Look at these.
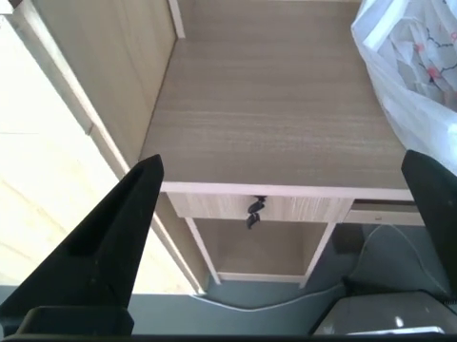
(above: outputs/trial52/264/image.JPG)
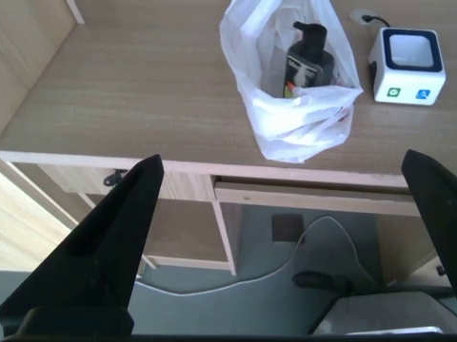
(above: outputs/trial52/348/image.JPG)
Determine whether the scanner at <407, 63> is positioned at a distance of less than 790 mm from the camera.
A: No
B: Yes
B
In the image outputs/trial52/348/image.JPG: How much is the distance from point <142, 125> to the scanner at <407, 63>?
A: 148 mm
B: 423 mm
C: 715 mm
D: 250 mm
B
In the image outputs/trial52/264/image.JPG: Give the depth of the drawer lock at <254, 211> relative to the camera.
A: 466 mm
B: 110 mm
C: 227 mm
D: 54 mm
A
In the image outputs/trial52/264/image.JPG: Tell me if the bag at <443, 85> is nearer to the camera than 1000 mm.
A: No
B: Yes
B
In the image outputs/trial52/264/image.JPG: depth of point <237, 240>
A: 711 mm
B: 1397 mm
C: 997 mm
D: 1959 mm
C
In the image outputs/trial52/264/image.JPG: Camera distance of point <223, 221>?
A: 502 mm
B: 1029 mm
B
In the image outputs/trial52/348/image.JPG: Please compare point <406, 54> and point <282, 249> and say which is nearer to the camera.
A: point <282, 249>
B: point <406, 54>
B
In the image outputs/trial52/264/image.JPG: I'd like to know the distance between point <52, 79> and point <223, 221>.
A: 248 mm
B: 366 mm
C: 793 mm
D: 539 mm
C
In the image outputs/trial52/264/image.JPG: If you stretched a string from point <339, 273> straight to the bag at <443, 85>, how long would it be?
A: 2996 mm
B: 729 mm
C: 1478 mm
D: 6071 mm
B
